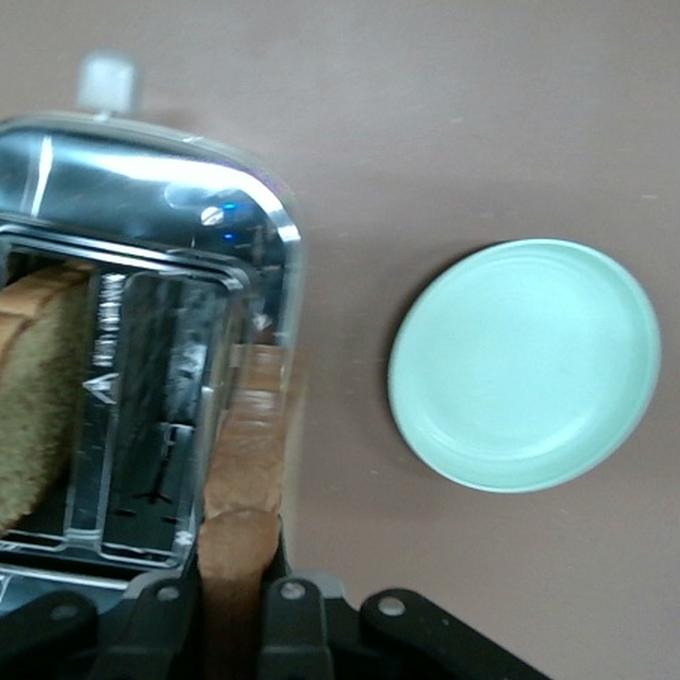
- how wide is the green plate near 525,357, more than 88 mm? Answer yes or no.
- yes
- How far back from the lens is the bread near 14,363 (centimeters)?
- The bread near 14,363 sits about 21.3 cm away.
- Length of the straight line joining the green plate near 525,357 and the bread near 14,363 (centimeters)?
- It comes to 36.9 cm.
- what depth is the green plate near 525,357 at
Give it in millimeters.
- About 445 mm.
